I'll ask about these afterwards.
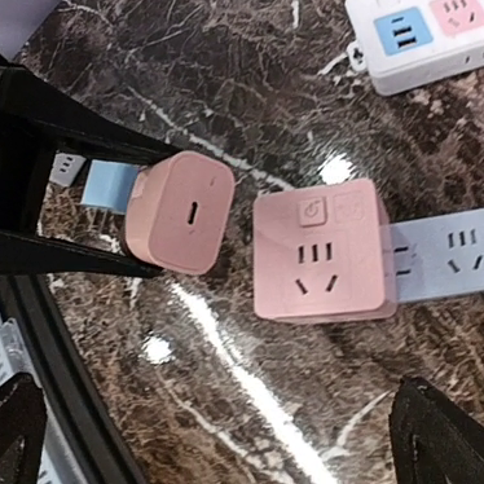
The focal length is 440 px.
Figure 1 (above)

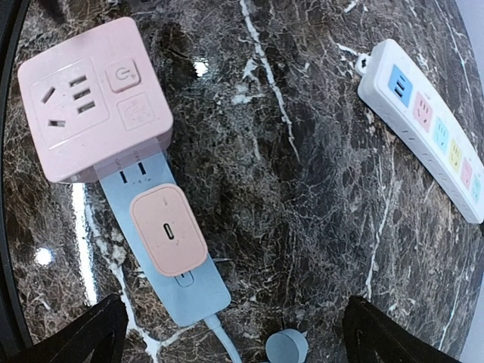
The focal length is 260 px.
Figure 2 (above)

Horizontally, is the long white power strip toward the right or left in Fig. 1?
Right.
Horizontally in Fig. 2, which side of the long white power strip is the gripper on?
Left.
